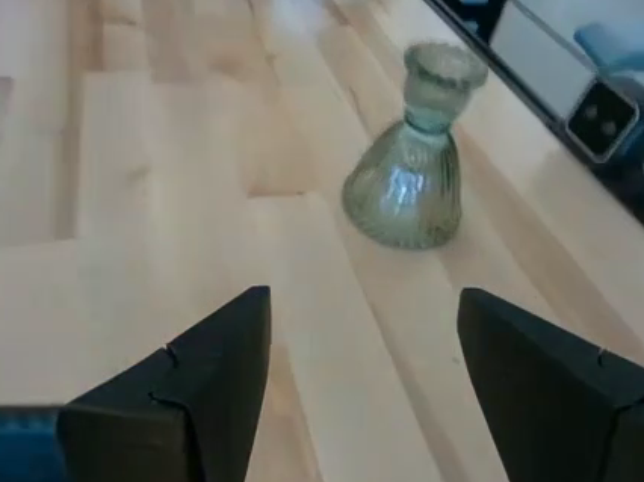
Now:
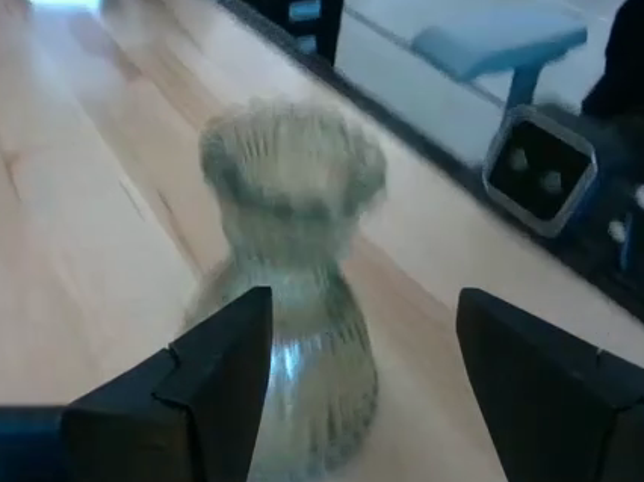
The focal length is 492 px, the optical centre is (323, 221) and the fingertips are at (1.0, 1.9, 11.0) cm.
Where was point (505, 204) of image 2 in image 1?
[576, 142]
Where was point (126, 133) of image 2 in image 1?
[335, 55]
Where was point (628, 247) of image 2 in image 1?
out of view
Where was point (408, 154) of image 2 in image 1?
[525, 108]
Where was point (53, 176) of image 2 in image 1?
[293, 70]
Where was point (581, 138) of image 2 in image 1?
[631, 95]
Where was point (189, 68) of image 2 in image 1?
[378, 23]
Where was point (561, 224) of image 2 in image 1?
[608, 155]
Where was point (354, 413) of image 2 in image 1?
[445, 225]
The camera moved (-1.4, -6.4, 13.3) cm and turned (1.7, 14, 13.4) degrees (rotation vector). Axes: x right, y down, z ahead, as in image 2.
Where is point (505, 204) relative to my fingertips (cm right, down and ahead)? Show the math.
Match in image 1: (576, 142)
Lens distortion: small
Corrected for the turn = (576, 142) rotated by (-1.7, -14, -13.4) degrees = (418, 124)
Shift in x = 418 - 505 = -87 px
Pixels from centre = 418 - 323 = 95 px
Depth = (focal length × move right - pixels from centre × move ahead) / shift = (492 × (-1.4) - 95 × 13.3) / (-87) = (-688.8 - 1263.5) / (-87) = -1952.3 / (-87) = 22.4 cm
Right of the camera = (x - centre x) × depth / focal length = (505 - 323) × 22.4 / 492 = 8.3 cm
Down from the camera = (y - centre y) × depth / focal length = (204 - 221) × 22.4 / 492 = -0.8 cm
Offset = (right, down, depth) - fingertips = (8.3, -0.8, 22.4) - (1.0, 1.9, 11.0) = (7.3, -2.7, 11.4) cm
Would closing now pinch that exact spot? no
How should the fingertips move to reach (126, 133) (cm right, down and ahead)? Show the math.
Match in image 1: (335, 55)
Lens distortion: small
Corrected for the turn = (335, 55) rotated by (-1.7, -14, -13.4) degrees = (176, 82)
Shift in y = 82 - 133 = -51 px
Pixels from centre = 82 - 221 = -139 px
Depth = (focal length × move down - pixels from centre × move ahead) / shift = (492 × (-6.4) - (-139) × 13.3) / (-51) = (-3148.8 - (-1848.7)) / (-51) = -1300.1 / (-51) = 25.5 cm
Right of the camera = (x - centre x) × depth / focal length = (126 - 323) × 25.5 / 492 = -10.2 cm
Down from the camera = (y - centre y) × depth / focal length = (133 - 221) × 25.5 / 492 = -4.6 cm
Offset = (right, down, depth) - fingertips = (-10.2, -4.6, 25.5) - (1.0, 1.9, 11.0) = (-11.2, -6.5, 14.5) cm
Would closing now pinch that exact spot? no
